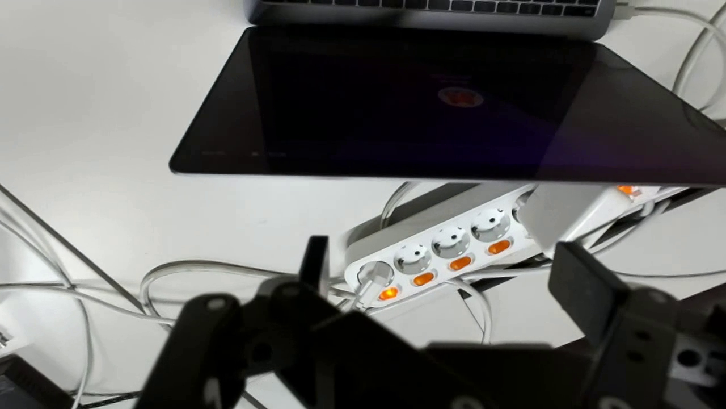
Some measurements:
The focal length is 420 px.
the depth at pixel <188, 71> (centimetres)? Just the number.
35.9
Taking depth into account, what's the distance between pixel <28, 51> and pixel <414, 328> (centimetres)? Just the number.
49.6
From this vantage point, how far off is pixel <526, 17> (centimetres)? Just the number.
34.7
